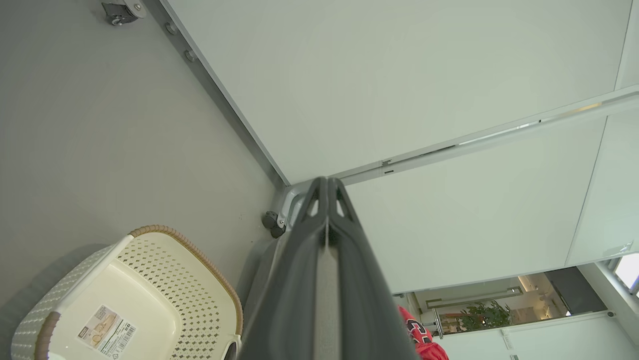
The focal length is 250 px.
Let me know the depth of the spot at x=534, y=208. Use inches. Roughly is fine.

It's about 39 inches away.

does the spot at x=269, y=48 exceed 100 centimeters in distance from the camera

no

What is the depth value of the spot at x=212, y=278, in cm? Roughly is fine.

Somewhere near 47 centimeters.

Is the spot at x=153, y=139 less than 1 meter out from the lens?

yes

